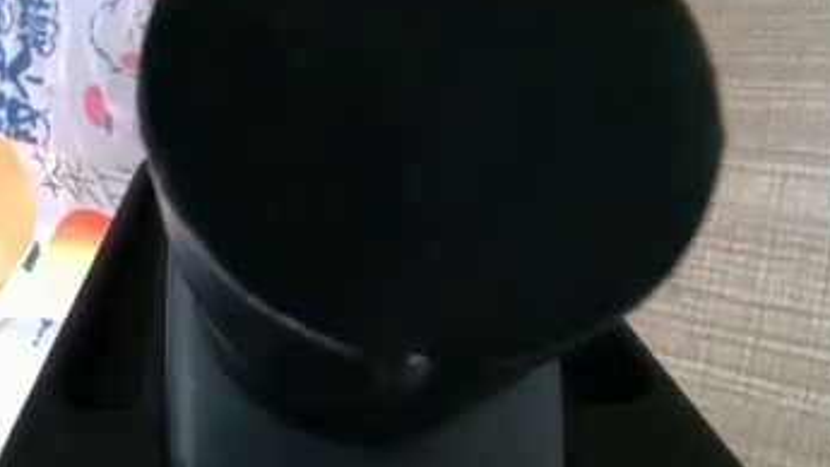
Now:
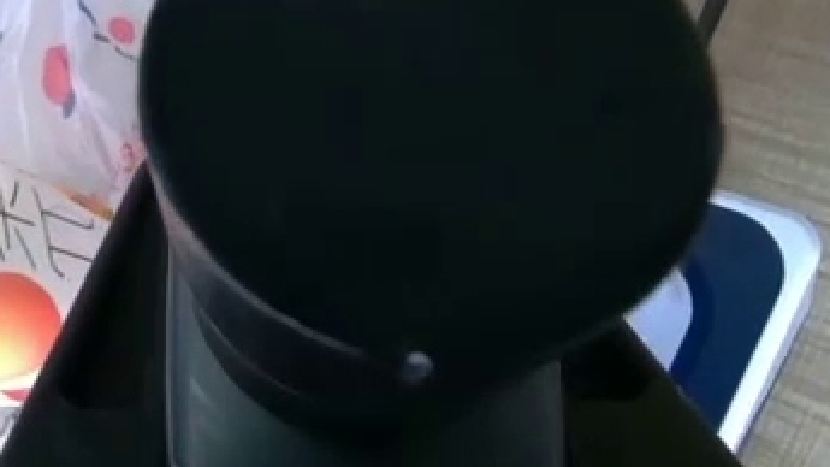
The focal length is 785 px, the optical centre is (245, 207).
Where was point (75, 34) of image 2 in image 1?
[100, 73]
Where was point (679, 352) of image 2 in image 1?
hidden
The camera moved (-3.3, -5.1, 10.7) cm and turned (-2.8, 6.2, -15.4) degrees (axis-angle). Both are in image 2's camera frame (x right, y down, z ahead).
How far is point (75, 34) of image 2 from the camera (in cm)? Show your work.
Match in image 1: (100, 73)
Lens distortion: small
Without the rotation = (100, 73) rotated by (2.8, -6.2, 15.4) degrees = (57, -17)
Disparity in y = -17 - 34 = -51 px
Pixels from centre = -17 - 207 = -224 px
Depth = (focal length * move down - pixels from centre * move ahead) / disparity = (785 * (-5.1) - (-224) * 10.7) / (-51) = (-4003.5 - (-2396.8)) / (-51) = -1606.7 / (-51) = 31.5 cm
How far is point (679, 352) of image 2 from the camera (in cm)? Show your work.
Match in image 1: hidden, so can't triangulate
Estimated depth ≈ 16.7 cm
